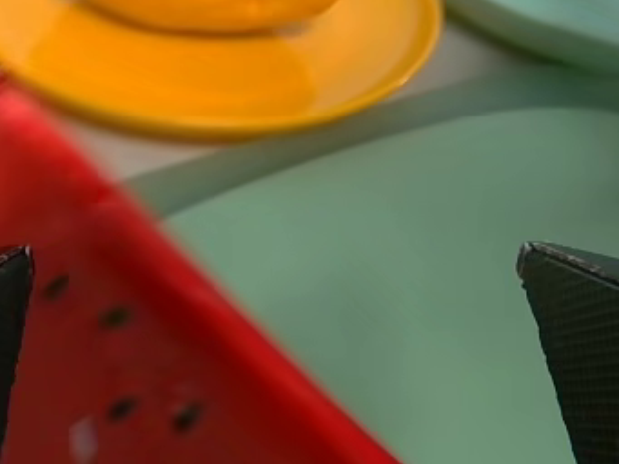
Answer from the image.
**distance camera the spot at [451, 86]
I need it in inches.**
11.2

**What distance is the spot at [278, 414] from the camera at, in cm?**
9.3

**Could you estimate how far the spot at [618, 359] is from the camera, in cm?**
8.4

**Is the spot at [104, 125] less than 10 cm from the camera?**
no

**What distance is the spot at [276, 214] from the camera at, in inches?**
8.5

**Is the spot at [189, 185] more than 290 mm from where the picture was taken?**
no

